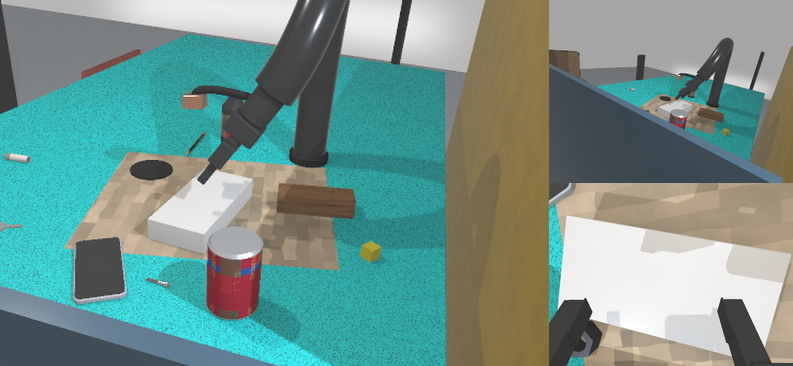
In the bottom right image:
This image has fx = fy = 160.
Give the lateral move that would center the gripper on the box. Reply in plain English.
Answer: Estimate: 0.9 centimetres to the right.
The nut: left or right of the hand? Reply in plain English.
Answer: Left, judging by the image.
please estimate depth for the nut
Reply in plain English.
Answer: It's 19.7 centimetres away.
